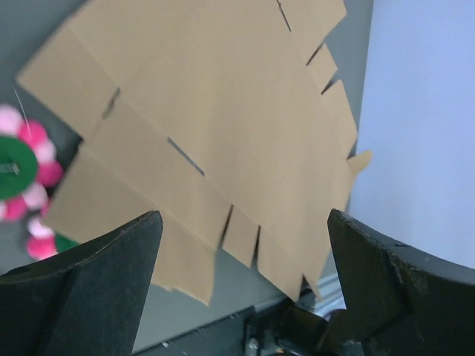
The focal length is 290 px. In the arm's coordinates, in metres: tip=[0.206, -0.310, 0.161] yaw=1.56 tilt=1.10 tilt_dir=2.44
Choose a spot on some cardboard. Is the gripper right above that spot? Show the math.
Cardboard: pixel (167, 85)
Going straight down, the gripper lands at: (110, 189)
Error right in the image ≈ 0.059 m
Error up in the image ≈ 0.092 m
Image right, in the arm's axes = (cos(yaw), sin(yaw)) = (cos(1.56), sin(1.56)) = (0.011, 1.000)
Image up, in the arm's axes = (-sin(yaw), cos(yaw)) = (-1.000, 0.011)
Move = error right · image right + error up · image up = 0.059 · (0.011, 1.000) + 0.092 · (-1.000, 0.011) = (-0.091, 0.060) m
New position = tip + move = (0.206, -0.310) + (-0.091, 0.060) = (0.115, -0.250) m
Distance to move = √((-0.091)² + 0.060²) = 0.109 m
Lined up (within 0.02 m)? 0.109 ≥ 0.02, so no
